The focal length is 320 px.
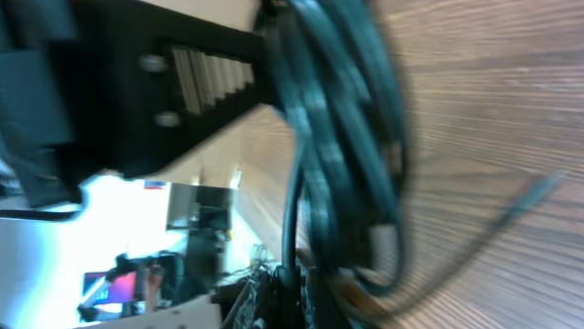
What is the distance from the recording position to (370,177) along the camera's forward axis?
0.114m

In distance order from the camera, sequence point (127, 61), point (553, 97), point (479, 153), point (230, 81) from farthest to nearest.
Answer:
1. point (479, 153)
2. point (553, 97)
3. point (230, 81)
4. point (127, 61)

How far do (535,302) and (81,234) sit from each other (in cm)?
419.3

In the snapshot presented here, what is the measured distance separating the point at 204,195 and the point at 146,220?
0.717m

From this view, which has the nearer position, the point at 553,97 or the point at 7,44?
the point at 7,44

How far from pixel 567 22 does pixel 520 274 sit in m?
0.189

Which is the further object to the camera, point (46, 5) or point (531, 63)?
point (531, 63)

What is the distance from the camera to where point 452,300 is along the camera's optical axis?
0.935 feet

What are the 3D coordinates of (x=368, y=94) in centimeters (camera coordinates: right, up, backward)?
(2.7, 2.5, -11.4)

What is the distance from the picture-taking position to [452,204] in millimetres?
295

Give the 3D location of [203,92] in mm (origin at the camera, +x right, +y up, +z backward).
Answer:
(-35, 29, -129)

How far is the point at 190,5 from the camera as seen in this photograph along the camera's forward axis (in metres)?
0.767

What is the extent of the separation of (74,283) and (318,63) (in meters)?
4.385

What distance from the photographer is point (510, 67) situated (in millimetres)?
261

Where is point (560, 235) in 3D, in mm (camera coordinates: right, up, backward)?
(187, -49, -218)

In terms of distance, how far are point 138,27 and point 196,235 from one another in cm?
380.4

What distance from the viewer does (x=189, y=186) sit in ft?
12.180

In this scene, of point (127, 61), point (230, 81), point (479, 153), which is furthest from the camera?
point (479, 153)

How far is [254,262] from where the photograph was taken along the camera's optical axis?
2.385 ft

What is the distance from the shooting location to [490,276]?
258 mm

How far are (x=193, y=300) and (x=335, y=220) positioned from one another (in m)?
0.291

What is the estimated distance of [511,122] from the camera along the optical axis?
0.256 m

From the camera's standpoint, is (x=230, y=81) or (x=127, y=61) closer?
(x=127, y=61)
